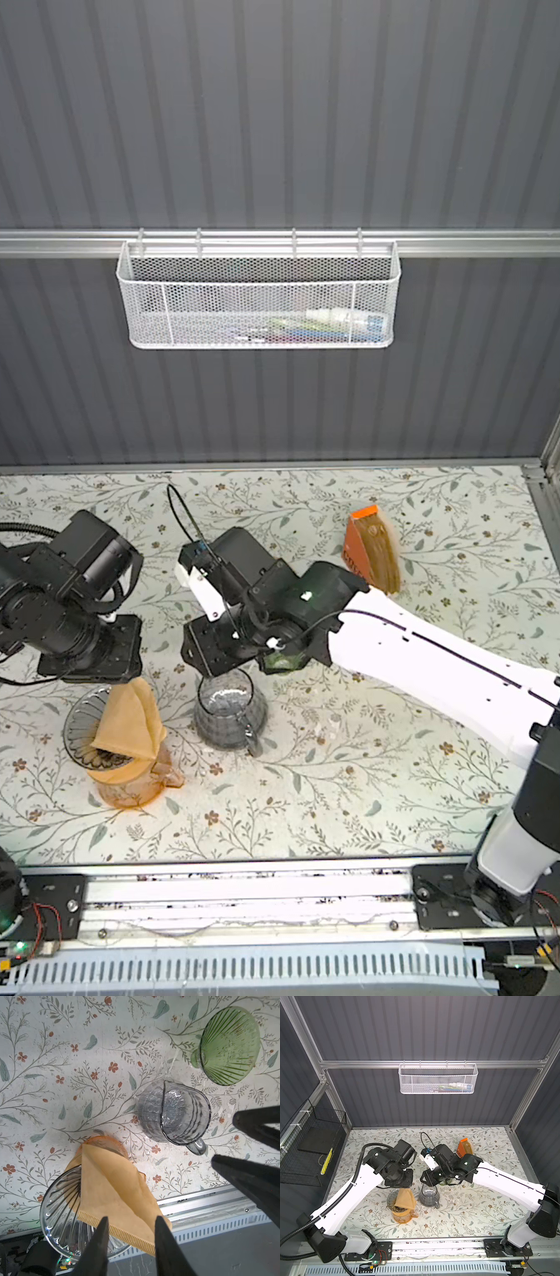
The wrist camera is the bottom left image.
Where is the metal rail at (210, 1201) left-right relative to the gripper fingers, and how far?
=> 19.6 centimetres right
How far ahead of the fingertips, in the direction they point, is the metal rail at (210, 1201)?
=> Approx. 21.2 centimetres
